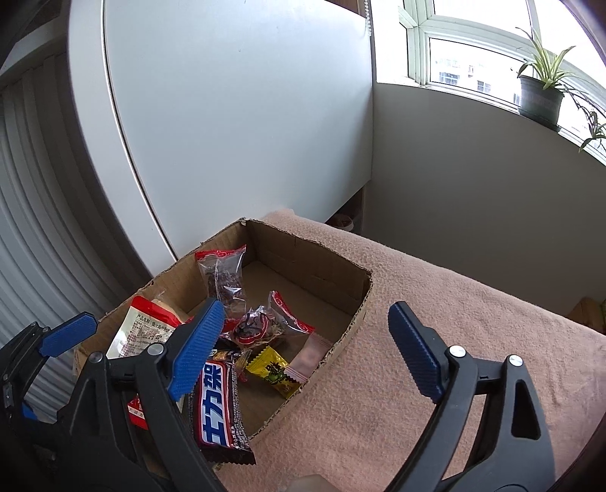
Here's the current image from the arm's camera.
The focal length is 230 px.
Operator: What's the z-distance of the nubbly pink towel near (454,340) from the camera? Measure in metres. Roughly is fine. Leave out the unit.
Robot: 0.18
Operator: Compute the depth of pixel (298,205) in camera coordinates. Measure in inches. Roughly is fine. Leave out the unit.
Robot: 18
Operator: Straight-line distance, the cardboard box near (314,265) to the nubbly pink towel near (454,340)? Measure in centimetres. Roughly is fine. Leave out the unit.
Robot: 16
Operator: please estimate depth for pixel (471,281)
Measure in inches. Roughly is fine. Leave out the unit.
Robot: 9
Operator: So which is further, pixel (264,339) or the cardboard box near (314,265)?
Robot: cardboard box near (314,265)
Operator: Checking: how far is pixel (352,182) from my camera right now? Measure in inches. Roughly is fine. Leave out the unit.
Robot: 25
